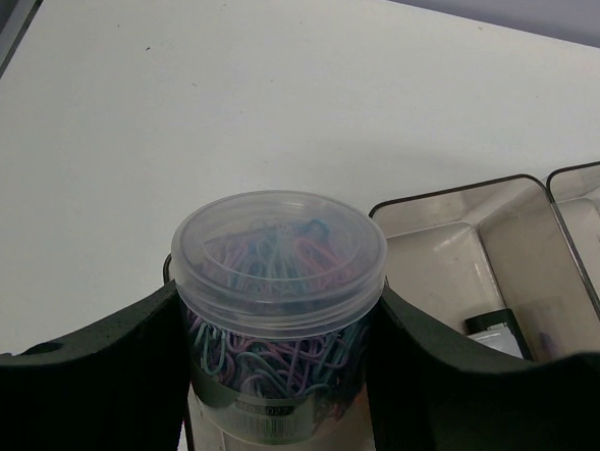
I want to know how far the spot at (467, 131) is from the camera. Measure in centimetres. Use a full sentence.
The spot at (467, 131) has a depth from the camera of 23.9 cm.
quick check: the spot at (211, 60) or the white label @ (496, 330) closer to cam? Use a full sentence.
Of the spot at (211, 60) and the white label @ (496, 330), the lower depth value goes to the white label @ (496, 330).
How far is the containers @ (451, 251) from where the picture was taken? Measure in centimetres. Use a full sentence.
Measured from the camera, the containers @ (451, 251) are 21.4 cm away.
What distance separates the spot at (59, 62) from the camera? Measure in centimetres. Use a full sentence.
The camera's distance to the spot at (59, 62) comes out to 23.9 cm.
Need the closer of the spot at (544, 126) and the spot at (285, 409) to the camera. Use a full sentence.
Checking the spot at (544, 126) against the spot at (285, 409), the one with less depth is the spot at (285, 409).
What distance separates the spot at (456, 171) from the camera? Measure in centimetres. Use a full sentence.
The camera is separated from the spot at (456, 171) by 23.0 cm.
